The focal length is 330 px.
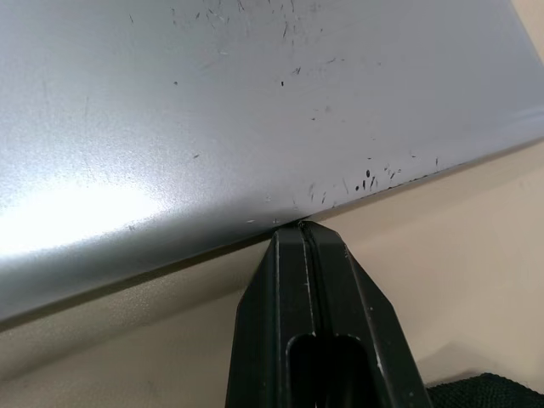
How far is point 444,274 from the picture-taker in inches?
4.10

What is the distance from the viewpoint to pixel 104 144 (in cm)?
7.9

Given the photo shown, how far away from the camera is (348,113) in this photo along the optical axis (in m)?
0.10

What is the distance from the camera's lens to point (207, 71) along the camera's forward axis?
3.49 inches

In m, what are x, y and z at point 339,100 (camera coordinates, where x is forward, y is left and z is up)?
(0.099, -0.019, 0.030)

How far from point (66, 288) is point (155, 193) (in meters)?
0.03

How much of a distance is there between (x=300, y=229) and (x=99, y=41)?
0.07m

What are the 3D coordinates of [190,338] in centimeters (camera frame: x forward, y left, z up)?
(8.0, 2.0, -3.3)

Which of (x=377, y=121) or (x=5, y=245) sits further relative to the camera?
(x=377, y=121)

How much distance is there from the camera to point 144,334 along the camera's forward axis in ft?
0.26

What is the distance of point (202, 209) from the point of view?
84mm

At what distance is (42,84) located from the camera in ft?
0.25

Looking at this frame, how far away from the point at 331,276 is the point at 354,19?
0.08m

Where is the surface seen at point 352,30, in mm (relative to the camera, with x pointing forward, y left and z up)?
(104, -24, 54)

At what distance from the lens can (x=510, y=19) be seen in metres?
0.13

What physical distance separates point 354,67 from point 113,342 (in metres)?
0.10

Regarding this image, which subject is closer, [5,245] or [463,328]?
[5,245]

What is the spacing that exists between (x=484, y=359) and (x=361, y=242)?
5.3 centimetres

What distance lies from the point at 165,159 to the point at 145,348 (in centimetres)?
4.5

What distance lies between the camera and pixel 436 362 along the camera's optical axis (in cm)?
9.5
